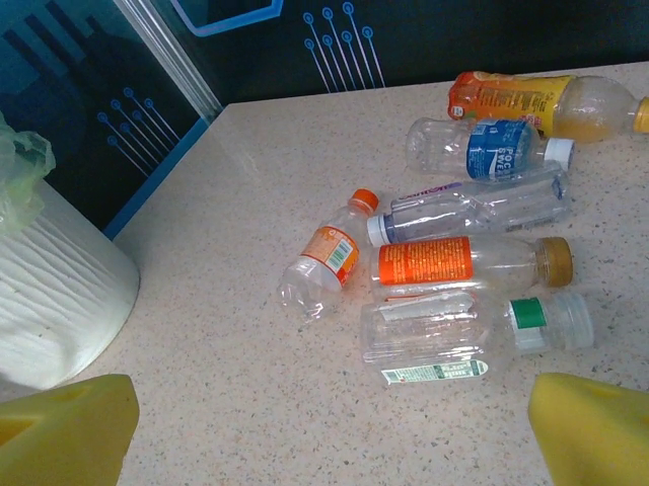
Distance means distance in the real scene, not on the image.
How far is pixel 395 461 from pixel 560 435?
24.9cm

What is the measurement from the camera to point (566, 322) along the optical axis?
10.62 inches

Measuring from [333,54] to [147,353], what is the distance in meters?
0.528

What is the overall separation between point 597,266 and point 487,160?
13.6 cm

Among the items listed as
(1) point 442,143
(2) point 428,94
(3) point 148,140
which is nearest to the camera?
(1) point 442,143

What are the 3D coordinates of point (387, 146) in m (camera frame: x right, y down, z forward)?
(0.084, -0.137, 0.539)

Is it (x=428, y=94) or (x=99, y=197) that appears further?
(x=99, y=197)

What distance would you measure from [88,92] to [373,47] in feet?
1.665

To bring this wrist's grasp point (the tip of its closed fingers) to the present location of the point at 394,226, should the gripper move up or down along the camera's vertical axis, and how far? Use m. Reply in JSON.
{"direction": "up", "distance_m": 0.055}

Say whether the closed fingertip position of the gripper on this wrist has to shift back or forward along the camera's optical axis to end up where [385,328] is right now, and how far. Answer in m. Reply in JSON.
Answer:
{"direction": "forward", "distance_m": 0.211}

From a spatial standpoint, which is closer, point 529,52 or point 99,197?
point 529,52

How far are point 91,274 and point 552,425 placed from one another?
53.1 centimetres

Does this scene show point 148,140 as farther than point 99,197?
Yes

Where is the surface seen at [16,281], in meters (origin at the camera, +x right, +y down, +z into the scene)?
(-0.328, 0.037, 0.416)

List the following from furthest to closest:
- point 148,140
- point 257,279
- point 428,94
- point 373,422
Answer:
point 148,140
point 428,94
point 257,279
point 373,422

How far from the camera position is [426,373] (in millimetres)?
300

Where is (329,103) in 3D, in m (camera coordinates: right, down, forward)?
(0.005, -0.245, 0.678)

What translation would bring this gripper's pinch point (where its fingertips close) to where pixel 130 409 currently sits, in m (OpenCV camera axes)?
(-0.047, 0.003, -0.001)

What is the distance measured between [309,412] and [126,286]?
13.28 inches

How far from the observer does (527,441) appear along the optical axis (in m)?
0.274

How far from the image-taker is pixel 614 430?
0.221 ft

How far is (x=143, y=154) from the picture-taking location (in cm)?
79.6

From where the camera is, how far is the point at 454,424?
0.980ft

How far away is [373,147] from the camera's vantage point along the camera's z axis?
0.550m

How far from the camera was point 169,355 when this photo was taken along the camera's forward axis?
0.462 meters

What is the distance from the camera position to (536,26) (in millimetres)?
483

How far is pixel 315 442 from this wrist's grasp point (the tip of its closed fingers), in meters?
0.273
